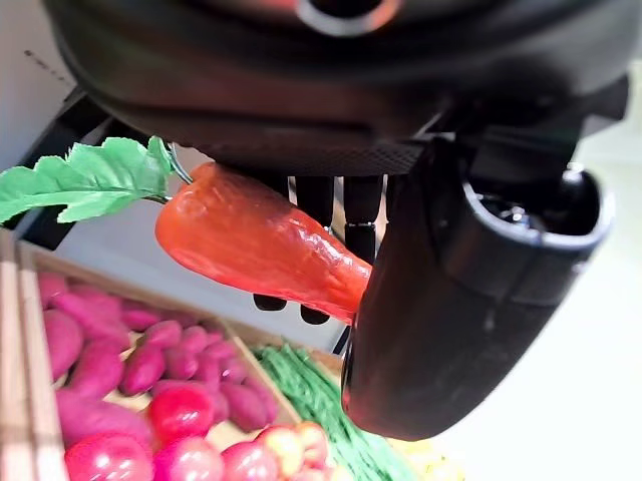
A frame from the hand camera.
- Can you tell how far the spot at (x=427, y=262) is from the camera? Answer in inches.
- 2.2in
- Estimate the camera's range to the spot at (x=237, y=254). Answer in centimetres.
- 9.1cm
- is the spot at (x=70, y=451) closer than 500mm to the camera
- yes
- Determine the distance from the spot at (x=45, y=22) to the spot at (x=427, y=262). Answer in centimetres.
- 67.0cm
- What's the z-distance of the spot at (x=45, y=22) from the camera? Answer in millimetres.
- 424mm
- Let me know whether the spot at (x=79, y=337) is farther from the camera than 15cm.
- yes
